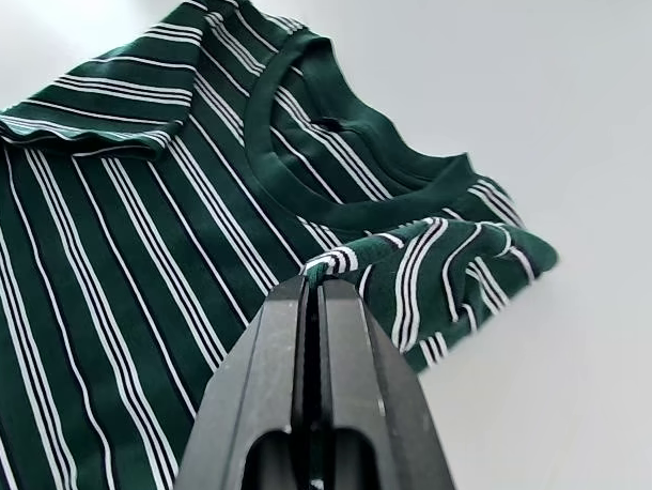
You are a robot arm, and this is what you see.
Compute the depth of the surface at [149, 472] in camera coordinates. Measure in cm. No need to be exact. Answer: 12 centimeters
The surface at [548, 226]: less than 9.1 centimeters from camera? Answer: No
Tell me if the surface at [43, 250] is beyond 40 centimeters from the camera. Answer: No
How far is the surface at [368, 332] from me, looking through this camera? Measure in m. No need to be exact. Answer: 0.07 meters
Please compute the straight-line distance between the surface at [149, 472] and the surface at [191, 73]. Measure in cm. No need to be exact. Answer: 22 centimeters
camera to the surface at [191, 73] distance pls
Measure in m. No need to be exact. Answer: 0.22 meters
